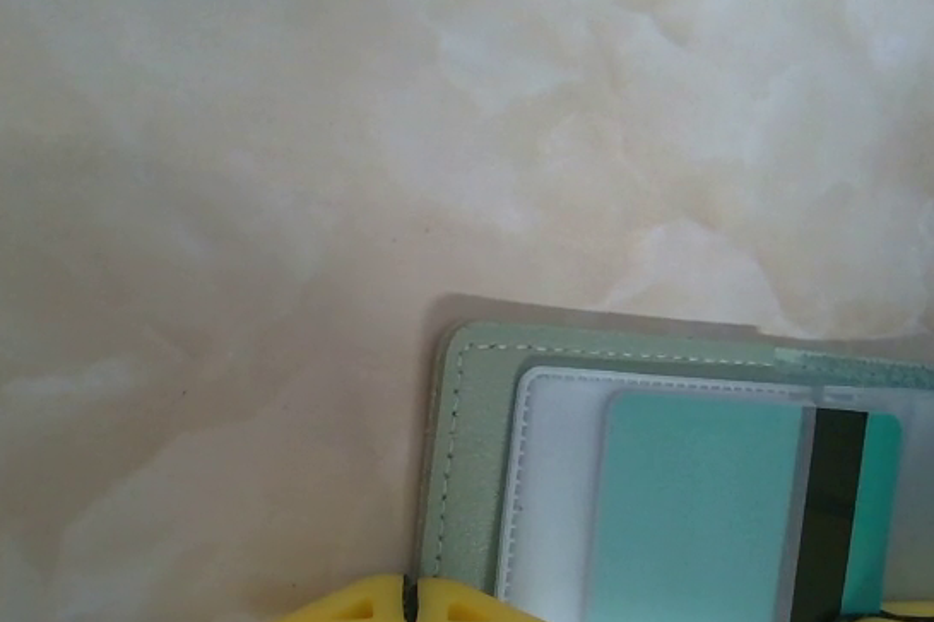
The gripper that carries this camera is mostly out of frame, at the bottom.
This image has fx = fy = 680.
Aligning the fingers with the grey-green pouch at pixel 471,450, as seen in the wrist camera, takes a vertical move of 20 millimeters up.
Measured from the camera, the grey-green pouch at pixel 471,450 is 95 millimeters away.
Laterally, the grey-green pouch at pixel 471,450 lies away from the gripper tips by 8 millimeters right.
